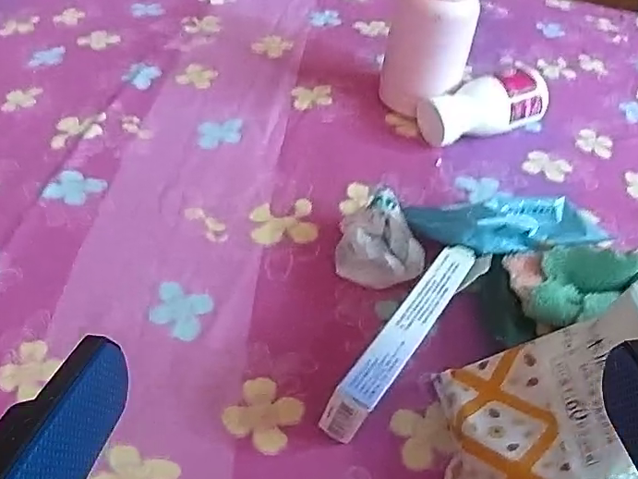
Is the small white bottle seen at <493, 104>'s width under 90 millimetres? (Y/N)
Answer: Y
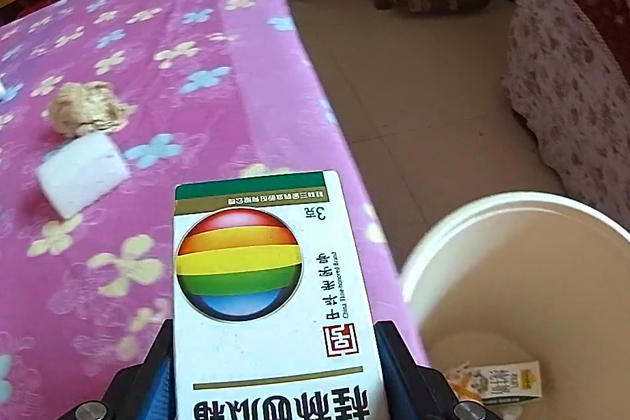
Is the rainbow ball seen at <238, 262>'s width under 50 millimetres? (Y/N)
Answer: Y
